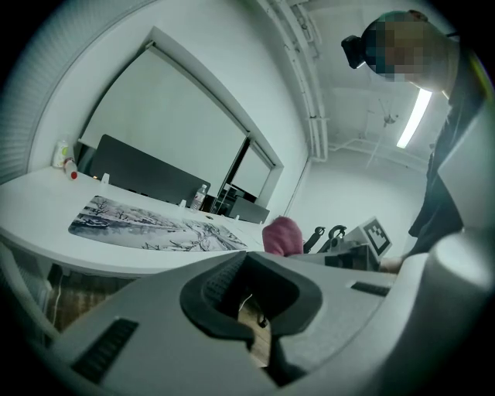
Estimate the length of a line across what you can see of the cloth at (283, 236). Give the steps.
True span ≈ 6.4 cm
Edge pixels: (262, 236), (302, 236)
Apparent span = 302 − 262 = 40 px
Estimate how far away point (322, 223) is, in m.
2.41
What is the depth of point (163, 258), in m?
0.29
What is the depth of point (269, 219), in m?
2.13
